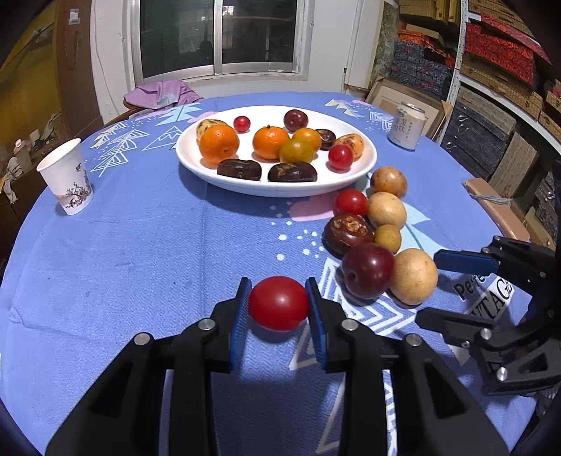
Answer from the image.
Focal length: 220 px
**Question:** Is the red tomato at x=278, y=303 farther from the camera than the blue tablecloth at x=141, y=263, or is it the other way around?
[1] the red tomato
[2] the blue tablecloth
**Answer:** 2

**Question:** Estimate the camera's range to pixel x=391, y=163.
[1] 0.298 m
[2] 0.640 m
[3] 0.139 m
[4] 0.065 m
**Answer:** 1

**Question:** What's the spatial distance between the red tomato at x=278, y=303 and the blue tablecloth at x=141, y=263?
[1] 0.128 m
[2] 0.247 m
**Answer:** 1

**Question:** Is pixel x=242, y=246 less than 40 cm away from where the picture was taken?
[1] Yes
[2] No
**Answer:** 1

